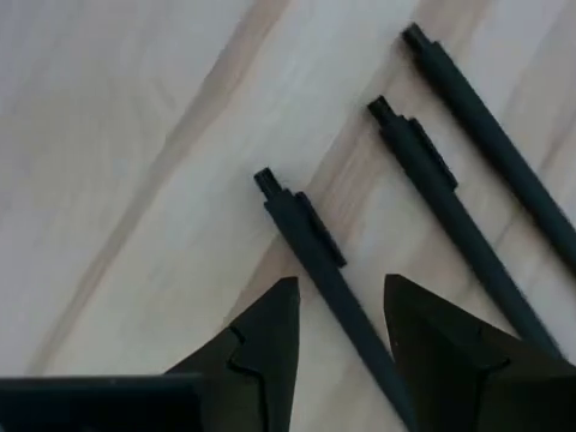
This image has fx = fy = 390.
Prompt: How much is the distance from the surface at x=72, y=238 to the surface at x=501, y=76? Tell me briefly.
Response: roughly 0.158 metres

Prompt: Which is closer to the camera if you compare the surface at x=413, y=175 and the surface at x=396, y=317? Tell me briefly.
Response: the surface at x=396, y=317

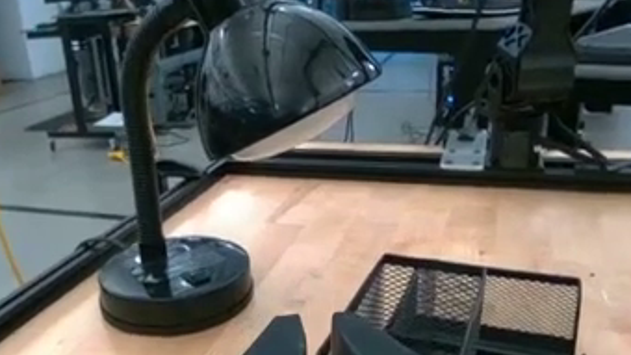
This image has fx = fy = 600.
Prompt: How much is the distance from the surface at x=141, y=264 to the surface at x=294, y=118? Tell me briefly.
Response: roughly 0.210 metres

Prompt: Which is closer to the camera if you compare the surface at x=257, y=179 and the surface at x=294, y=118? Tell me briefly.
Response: the surface at x=294, y=118

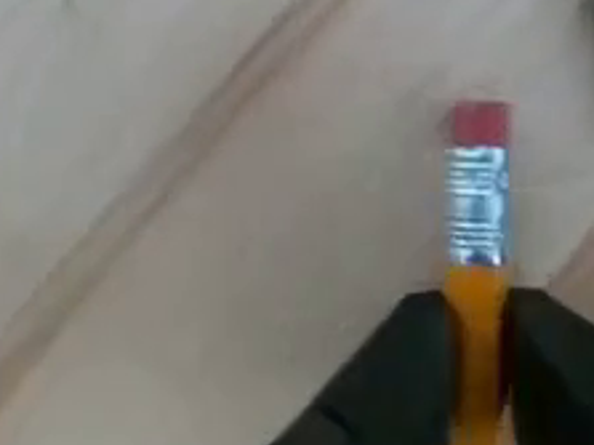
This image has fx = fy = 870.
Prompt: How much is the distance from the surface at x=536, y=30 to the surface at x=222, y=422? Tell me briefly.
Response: roughly 0.052 metres

